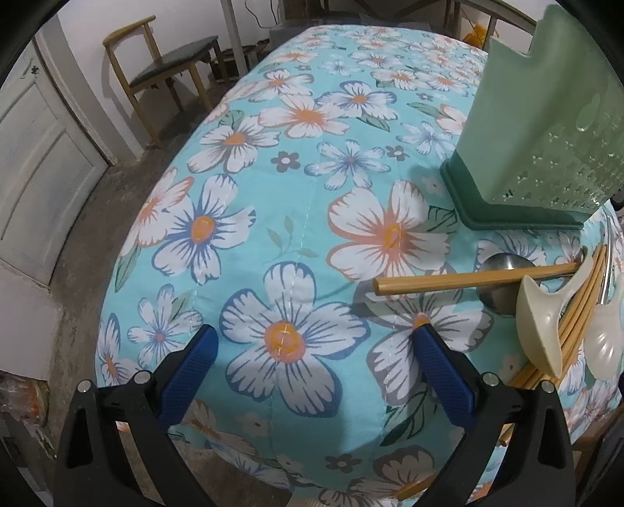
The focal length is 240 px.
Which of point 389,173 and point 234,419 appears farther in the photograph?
point 389,173

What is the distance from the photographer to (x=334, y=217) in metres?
0.13

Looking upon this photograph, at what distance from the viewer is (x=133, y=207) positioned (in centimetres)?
80.8

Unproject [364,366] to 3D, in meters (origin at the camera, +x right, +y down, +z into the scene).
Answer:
(0.023, 0.045, 0.097)

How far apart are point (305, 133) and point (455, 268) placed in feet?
0.44

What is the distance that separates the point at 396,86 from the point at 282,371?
0.27 m

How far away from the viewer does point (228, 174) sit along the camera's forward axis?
0.14 m

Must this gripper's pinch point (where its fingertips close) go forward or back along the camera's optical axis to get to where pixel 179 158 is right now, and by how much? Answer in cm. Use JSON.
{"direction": "forward", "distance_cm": 3.4}

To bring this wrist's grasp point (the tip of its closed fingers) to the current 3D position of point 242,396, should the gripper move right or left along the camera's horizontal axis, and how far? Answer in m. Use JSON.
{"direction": "left", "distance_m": 0.032}

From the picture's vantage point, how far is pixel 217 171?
14.6 cm

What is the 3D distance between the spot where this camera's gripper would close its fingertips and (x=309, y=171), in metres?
0.09

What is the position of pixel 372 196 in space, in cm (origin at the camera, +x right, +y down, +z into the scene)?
(3.4, -3.8, 13.2)

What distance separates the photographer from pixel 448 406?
65 millimetres

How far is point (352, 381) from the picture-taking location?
9.4 centimetres

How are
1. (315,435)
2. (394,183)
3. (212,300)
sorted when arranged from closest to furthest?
(315,435) → (212,300) → (394,183)

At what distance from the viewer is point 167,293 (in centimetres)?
11.4

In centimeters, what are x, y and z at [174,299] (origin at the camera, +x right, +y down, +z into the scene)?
(-7.4, 2.0, 11.3)

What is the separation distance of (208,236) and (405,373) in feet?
0.41

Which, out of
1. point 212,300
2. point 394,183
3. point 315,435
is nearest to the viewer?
point 315,435

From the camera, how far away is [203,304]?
0.11 meters

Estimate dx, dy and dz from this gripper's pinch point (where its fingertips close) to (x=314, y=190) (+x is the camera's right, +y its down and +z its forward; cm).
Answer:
(0.1, -7.7, 0.5)

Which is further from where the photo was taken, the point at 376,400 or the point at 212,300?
the point at 212,300

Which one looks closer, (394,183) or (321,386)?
(321,386)

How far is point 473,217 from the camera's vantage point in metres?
0.12

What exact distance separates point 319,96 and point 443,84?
0.541 ft

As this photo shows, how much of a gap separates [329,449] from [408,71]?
36.1 cm

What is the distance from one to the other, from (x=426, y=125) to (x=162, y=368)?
0.765ft
